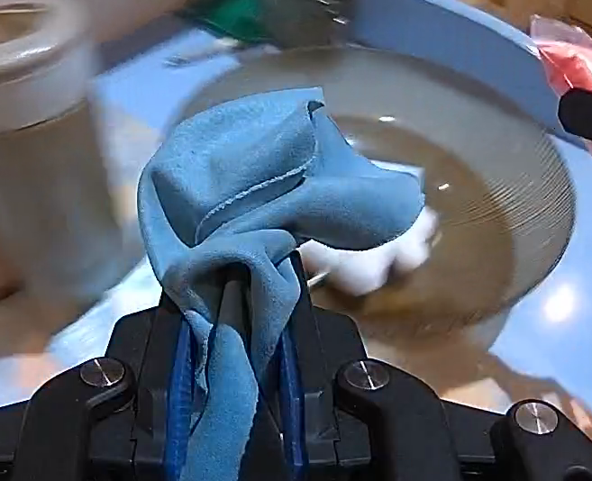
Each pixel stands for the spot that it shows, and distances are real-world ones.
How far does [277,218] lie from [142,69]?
47.1 cm

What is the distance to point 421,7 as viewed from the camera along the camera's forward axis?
1.650 feet

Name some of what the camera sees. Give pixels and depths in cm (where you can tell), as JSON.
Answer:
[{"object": "round woven basket", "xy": [518, 189], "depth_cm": 39.8}, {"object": "tall beige canister", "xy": [31, 144], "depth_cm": 20.1}, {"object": "pink bag", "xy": [586, 63]}, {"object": "light blue cloth", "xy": [266, 194], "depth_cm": 11.2}]

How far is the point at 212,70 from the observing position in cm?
52.3

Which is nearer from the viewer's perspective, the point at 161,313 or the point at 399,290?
the point at 161,313

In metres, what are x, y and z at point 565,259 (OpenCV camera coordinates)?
(0.205, 0.023, 0.389)

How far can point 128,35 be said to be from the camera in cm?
56.8

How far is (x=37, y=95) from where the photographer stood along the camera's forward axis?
7.34 inches

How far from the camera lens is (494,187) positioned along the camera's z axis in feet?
1.38

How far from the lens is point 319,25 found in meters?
0.48

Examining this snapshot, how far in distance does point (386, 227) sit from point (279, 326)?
3.0 centimetres

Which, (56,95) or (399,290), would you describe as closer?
(56,95)

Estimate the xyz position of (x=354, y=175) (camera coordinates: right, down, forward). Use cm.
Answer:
(1.2, -1.3, 11.5)

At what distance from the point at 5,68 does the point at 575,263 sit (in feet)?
1.29

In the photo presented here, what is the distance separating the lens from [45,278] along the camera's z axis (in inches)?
10.36

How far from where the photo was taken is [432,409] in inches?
3.13

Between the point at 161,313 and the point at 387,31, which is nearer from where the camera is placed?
the point at 161,313

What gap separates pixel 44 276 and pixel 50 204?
0.05 metres
